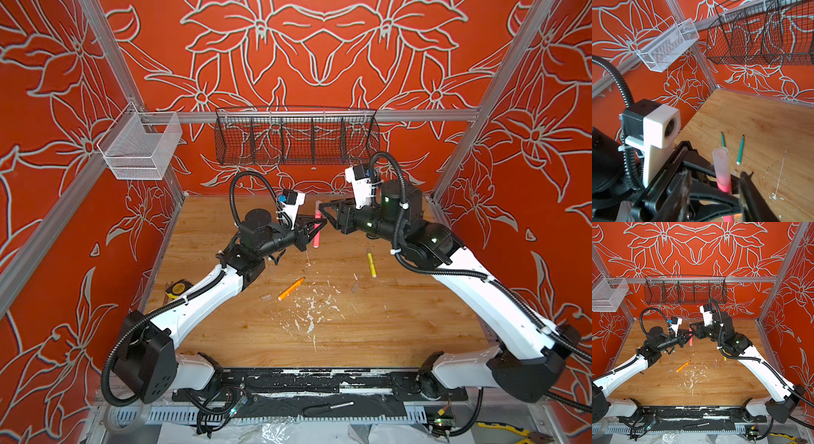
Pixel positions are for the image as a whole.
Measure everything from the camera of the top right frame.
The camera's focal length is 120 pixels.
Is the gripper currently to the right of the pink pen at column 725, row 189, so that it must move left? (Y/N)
N.
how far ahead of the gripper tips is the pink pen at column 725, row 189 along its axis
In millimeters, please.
17mm.
